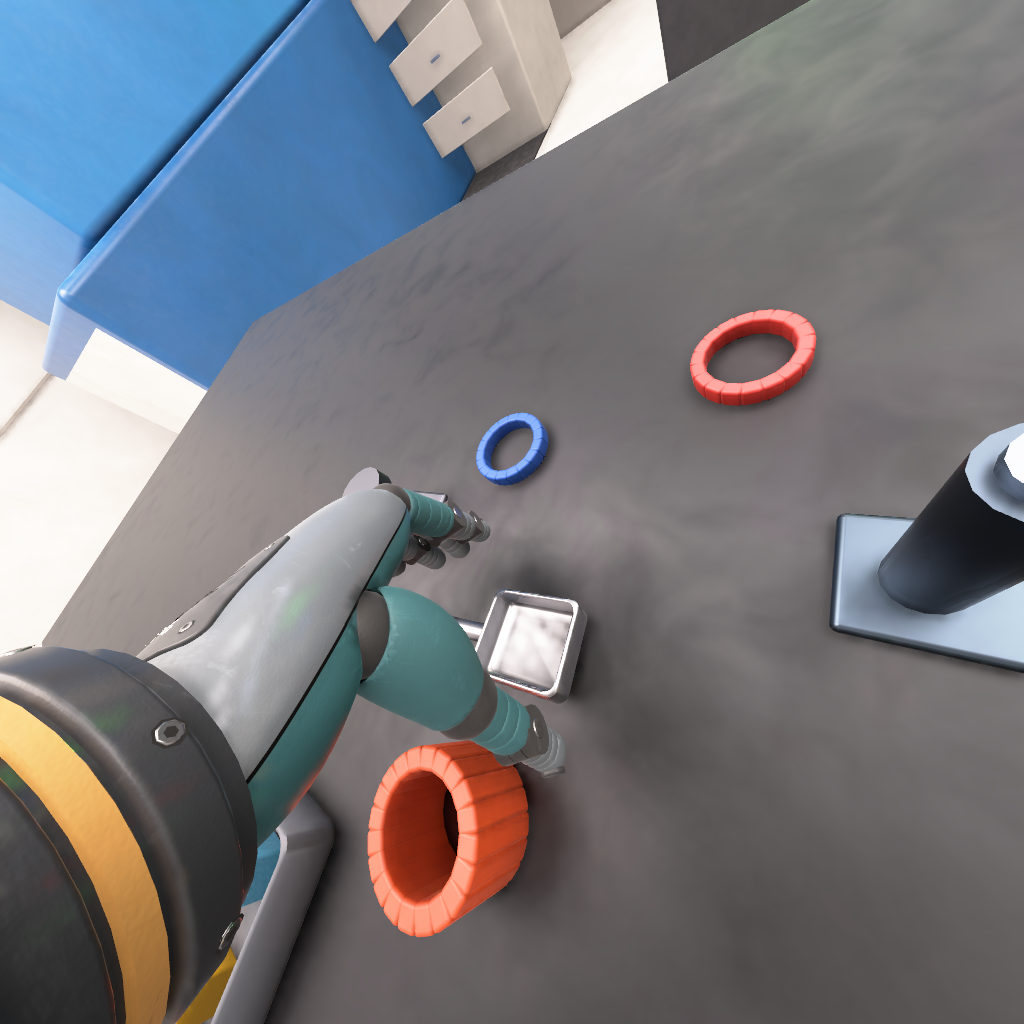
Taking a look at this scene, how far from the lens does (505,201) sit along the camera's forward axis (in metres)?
0.500

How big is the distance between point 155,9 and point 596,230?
284.5 centimetres

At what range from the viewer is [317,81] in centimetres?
209.8

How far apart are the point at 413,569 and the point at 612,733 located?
0.186 metres

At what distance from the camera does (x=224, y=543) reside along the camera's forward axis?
20.66 inches

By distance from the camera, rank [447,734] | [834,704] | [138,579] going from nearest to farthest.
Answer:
1. [447,734]
2. [834,704]
3. [138,579]

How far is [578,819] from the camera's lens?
16.9cm

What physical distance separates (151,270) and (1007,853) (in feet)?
8.620

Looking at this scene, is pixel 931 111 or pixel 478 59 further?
pixel 478 59

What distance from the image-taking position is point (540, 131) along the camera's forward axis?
8.960 feet

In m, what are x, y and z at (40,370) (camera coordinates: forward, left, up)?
(2.993, 3.865, 1.160)

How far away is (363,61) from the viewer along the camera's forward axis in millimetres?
2291

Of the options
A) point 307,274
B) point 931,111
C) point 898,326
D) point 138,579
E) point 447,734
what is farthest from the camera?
point 307,274

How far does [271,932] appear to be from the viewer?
20.3 centimetres

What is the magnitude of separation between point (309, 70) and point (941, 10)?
315.7 centimetres

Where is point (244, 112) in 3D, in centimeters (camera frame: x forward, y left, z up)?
(185.1, 135.6, 202.5)

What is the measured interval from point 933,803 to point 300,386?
0.787 meters

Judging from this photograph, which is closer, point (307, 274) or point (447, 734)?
point (447, 734)

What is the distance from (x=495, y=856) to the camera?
15.5cm

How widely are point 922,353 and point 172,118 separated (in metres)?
2.902

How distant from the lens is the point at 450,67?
233.2 cm

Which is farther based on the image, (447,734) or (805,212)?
(805,212)

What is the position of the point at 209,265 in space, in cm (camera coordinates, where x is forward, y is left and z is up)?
(179.9, 149.0, 121.5)
